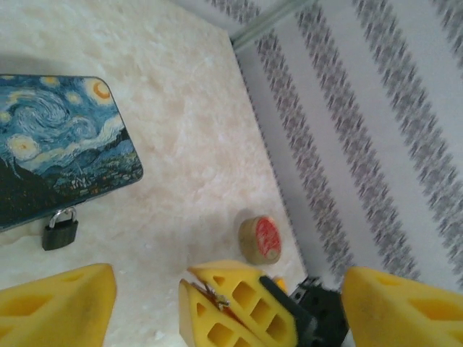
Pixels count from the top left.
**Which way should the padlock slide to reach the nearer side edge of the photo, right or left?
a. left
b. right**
a

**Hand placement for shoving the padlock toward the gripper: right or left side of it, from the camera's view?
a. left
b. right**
a

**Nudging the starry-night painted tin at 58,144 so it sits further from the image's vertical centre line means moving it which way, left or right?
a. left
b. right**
a

